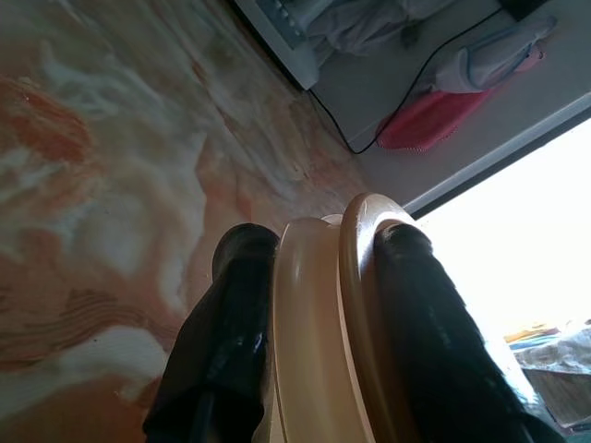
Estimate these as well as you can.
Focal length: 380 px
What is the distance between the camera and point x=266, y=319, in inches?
Close to 2.8 in.

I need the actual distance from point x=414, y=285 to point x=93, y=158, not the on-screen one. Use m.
0.154 m

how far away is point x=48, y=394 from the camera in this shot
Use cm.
Its depth is about 10.4 cm.

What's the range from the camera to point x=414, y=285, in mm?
Close to 70 mm.

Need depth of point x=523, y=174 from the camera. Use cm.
About 86.3 cm.

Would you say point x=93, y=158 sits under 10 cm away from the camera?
no

